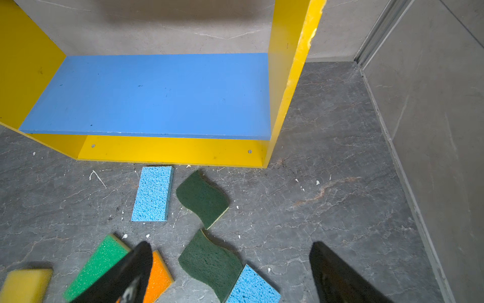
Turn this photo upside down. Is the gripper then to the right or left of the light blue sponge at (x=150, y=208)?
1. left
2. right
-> 1
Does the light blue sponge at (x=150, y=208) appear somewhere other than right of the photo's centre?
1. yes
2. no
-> 1
